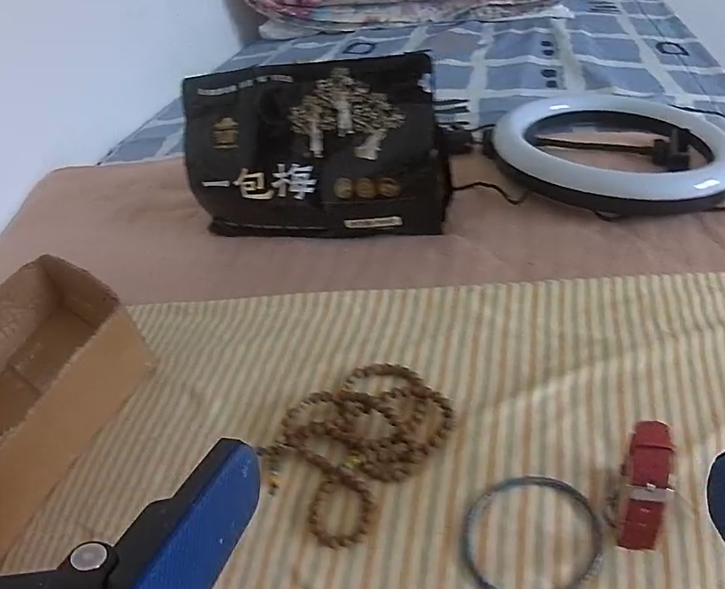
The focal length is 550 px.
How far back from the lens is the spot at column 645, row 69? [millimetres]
725 millimetres, roughly.
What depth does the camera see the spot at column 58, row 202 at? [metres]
Somewhere near 0.657 metres.
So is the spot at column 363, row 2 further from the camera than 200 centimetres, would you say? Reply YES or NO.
NO.
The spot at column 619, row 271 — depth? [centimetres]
Close to 36.9 centimetres.
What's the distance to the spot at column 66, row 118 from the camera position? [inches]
Its depth is about 29.3 inches.
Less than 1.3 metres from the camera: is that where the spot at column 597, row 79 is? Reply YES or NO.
YES.
